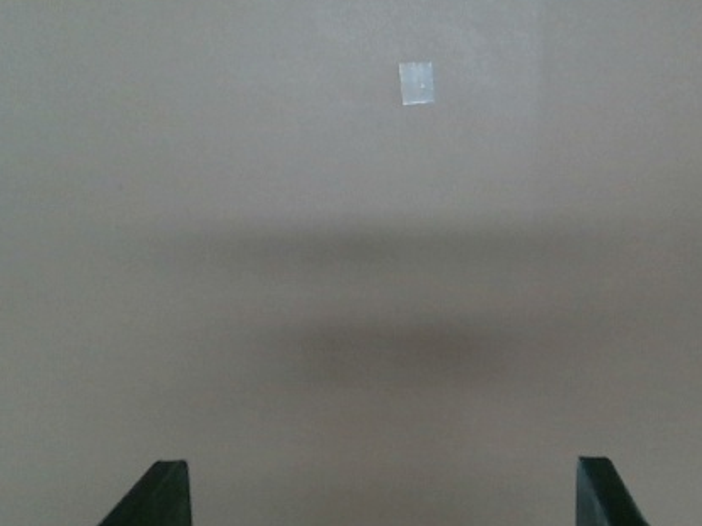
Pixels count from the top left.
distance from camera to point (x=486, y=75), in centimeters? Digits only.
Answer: 47
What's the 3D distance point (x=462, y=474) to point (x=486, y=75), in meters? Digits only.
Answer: 0.32
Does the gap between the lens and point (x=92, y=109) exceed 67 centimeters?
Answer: No
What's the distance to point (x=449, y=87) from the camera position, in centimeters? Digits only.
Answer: 48
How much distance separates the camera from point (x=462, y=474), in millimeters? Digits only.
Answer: 536
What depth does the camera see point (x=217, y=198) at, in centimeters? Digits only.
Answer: 51
